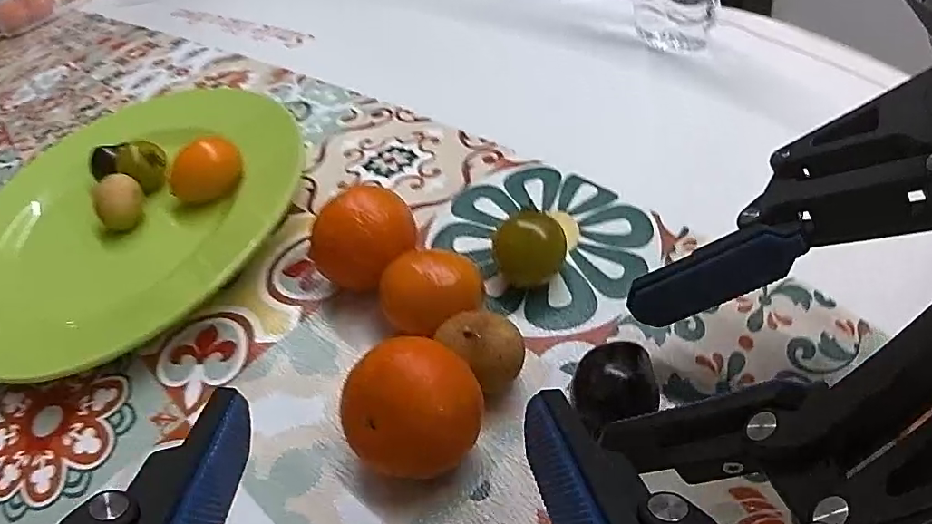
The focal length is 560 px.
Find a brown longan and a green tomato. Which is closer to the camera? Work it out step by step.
Brown longan: at (481, 354), depth: about 16.1 cm
Green tomato: at (529, 248), depth: about 19.2 cm
Comparison: 16.1 < 19.2
Answer: brown longan
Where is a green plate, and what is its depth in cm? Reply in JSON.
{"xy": [49, 294], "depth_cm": 24.0}
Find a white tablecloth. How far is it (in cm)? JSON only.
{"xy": [484, 31], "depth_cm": 38.6}
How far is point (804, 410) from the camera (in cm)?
8.3
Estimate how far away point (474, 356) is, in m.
0.162
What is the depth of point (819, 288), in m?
0.176
